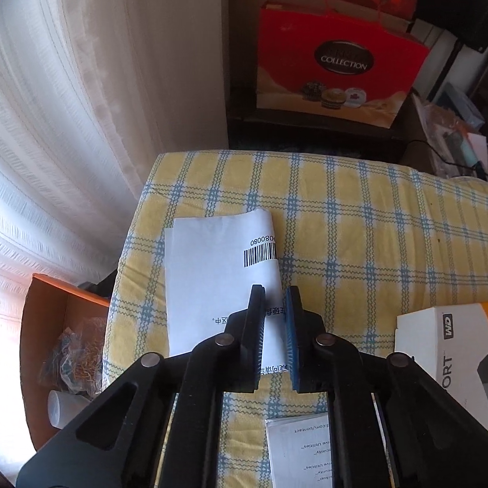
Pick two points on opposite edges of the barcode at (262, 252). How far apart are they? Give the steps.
Actual size ≈ 2.0 cm
Endpoints: (244, 258), (275, 249)
Size in the image = √((275 - 244)² + (258 - 249)²) = 32 px
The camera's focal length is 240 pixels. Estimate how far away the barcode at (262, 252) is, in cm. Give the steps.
Depth = focal length · actual size / size in the image = 240 · 2.0 / 32 = 15.0 cm
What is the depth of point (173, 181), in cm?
17.8
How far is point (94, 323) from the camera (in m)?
0.236
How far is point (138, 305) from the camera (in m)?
0.136
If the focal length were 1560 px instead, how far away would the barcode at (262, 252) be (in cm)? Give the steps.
Depth = focal length · actual size / size in the image = 1560 · 2.0 / 32 = 97.5 cm
